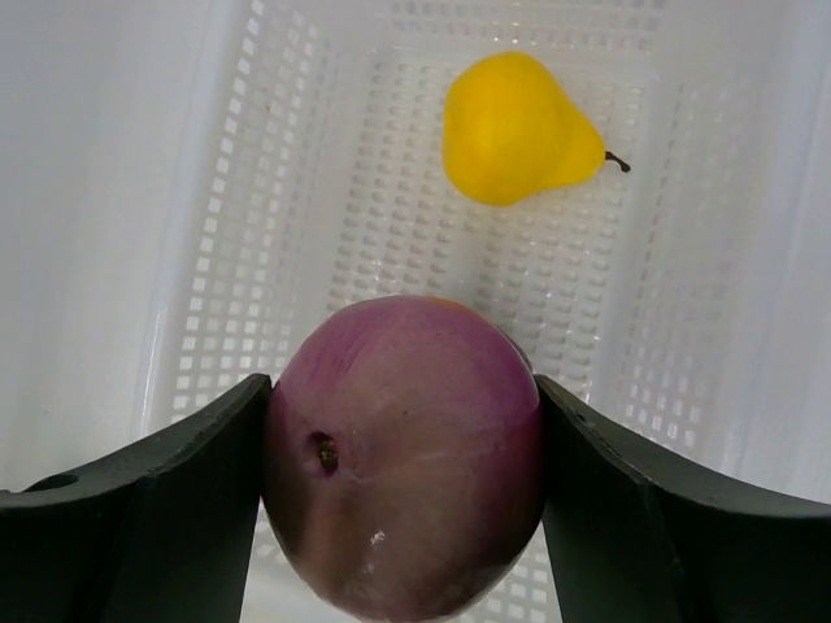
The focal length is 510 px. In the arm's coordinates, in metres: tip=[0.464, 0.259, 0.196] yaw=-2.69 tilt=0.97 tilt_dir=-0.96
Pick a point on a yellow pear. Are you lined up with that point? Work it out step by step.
Yellow pear: pixel (513, 130)
Going straight down, the gripper lands at: (402, 384)
Offset right in the picture ≈ 0.031 m
Offset up in the picture ≈ 0.117 m
Picture right, in the arm's axes = (cos(yaw), sin(yaw)) = (cos(-2.69), sin(-2.69)) = (-0.900, -0.436)
Picture up, in the arm's axes = (-sin(yaw), cos(yaw)) = (0.436, -0.900)
Move = offset right · picture right + offset up · picture up = 0.031 · (-0.900, -0.436) + 0.117 · (0.436, -0.900) = (0.023, -0.119) m
New position = tip + move = (0.464, 0.259) + (0.023, -0.119) = (0.487, 0.140) m
Distance to move = √(0.023² + (-0.119)²) = 0.121 m
Lined up (within 0.02 m)? 0.121 ≥ 0.02, so no
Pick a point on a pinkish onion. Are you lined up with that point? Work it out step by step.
Pinkish onion: pixel (403, 454)
Going straight down, the gripper lands at: (402, 384)
Offset right in the picture ≈ 0.011 m
Offset up in the picture ≈ -0.011 m
Picture right, in the arm's axes = (cos(yaw), sin(yaw)) = (cos(-2.69), sin(-2.69)) = (-0.900, -0.436)
Picture up, in the arm's axes = (-sin(yaw), cos(yaw)) = (0.436, -0.900)
Move = offset right · picture right + offset up · picture up = 0.011 · (-0.900, -0.436) + (-0.011) · (0.436, -0.900) = (-0.015, 0.005) m
New position = tip + move = (0.464, 0.259) + (-0.015, 0.005) = (0.449, 0.264) m
Distance to move = √((-0.015)² + 0.005²) = 0.016 m
Lined up (within 0.02 m)? 0.016 < 0.02, so yes
